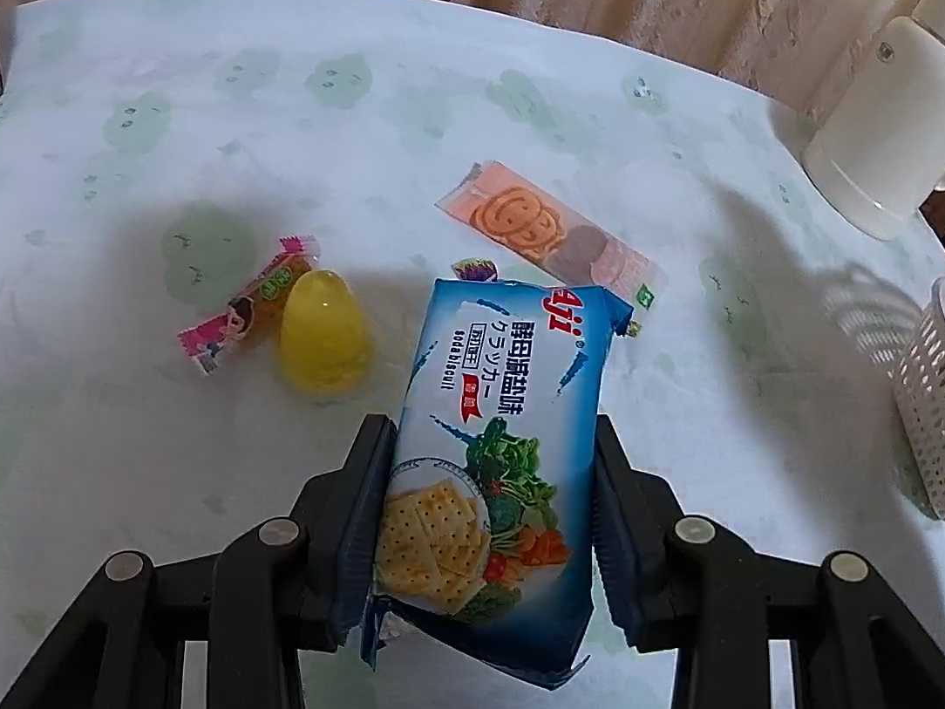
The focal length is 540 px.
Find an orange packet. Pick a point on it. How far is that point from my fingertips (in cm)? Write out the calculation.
Where the fingertips would meet: pixel (487, 432), depth ≈ 13.1 cm
Orange packet: pixel (492, 201), depth ≈ 27.3 cm
Forward = object depth − fingertip depth = 27.3 − 13.1 = 14.2 cm
Right of the fingertips ≈ 0.3 cm
Down from the fingertips ≈ -8.2 cm
Straight-line distance = √(forward² + right² + down²) = √(14.2² + 0.3² + (-8.2)²) = 16.4 cm
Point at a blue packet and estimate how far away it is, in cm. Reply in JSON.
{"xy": [483, 551], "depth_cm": 9.0}
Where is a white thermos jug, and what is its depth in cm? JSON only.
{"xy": [909, 126], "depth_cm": 32.3}
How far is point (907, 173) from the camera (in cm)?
34.6
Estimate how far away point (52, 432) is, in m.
0.15
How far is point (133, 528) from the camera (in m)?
0.14
